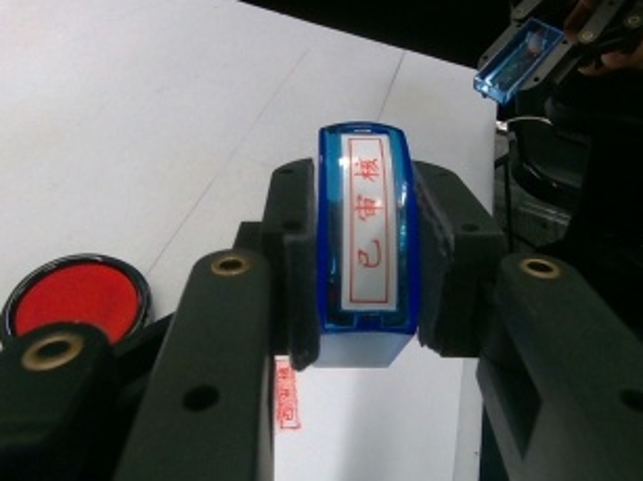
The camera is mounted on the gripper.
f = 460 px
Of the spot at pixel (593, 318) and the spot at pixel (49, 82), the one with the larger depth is the spot at pixel (49, 82).
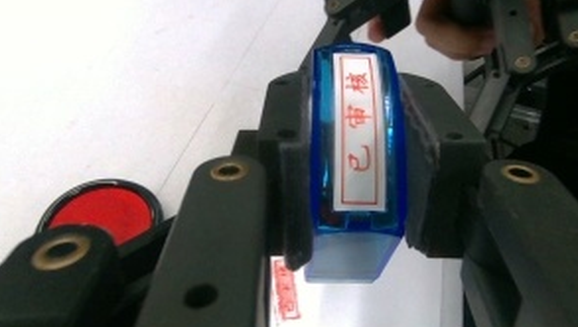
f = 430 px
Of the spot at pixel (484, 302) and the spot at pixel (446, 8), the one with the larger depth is the spot at pixel (446, 8).
